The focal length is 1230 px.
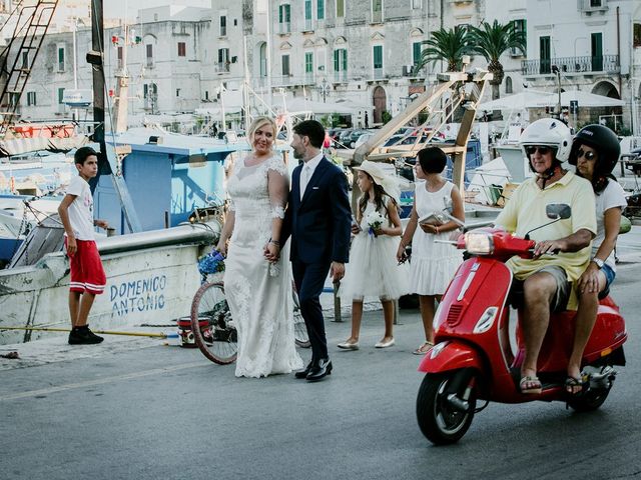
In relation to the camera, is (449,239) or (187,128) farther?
(187,128)

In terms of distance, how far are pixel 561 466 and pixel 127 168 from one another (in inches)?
717

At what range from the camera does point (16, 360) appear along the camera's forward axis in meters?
10.0

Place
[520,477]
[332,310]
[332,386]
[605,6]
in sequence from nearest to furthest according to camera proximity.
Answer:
[520,477]
[332,386]
[332,310]
[605,6]

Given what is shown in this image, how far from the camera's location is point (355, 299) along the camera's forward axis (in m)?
10.8

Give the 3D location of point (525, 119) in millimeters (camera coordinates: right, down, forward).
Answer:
(10392, -6123, 62312)

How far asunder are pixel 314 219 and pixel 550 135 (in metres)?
2.39

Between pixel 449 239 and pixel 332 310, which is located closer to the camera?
pixel 449 239

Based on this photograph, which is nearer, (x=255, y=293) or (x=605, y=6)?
(x=255, y=293)

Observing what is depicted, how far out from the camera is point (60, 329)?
1249 cm

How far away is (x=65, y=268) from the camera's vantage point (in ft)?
44.4

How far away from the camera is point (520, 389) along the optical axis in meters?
7.01

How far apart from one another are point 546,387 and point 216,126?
64319 mm

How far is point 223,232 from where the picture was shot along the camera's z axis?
31.7 feet

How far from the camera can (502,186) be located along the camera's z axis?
112ft

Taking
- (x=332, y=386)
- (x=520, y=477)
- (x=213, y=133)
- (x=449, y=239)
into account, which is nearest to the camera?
(x=520, y=477)

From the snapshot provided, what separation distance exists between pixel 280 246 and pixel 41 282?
16.2 feet

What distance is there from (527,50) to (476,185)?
42560 mm

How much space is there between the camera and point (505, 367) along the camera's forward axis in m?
6.90

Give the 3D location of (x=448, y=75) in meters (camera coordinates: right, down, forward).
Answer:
(1.75, -2.26, 16.84)

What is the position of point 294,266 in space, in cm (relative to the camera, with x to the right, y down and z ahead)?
(-19, 20, 920)

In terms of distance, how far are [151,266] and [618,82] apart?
197 feet

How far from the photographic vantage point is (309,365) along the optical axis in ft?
29.7
